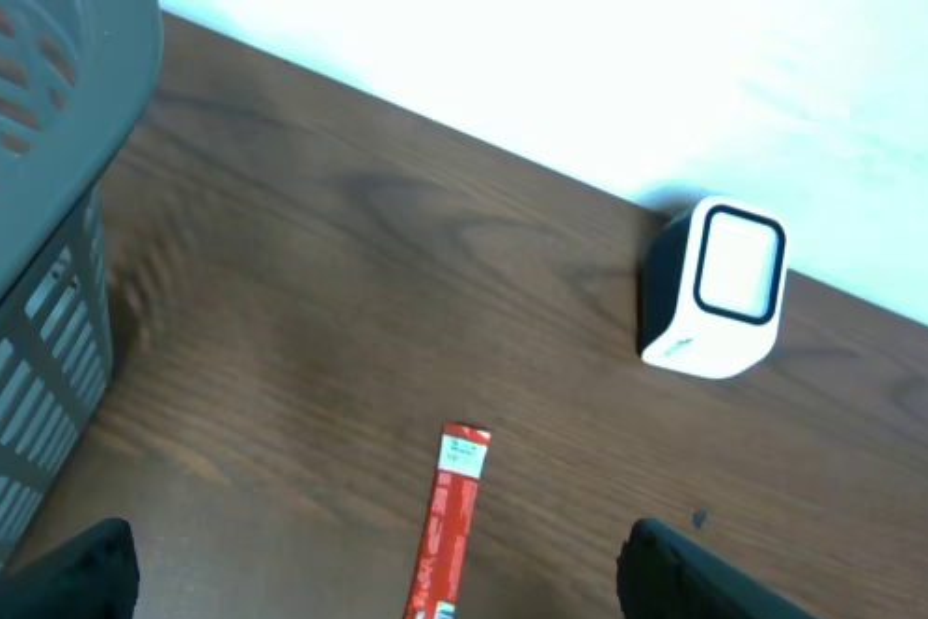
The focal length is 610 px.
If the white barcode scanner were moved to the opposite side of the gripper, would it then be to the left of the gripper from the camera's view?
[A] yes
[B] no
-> [A] yes
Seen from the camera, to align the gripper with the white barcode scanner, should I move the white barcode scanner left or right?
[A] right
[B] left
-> [B] left
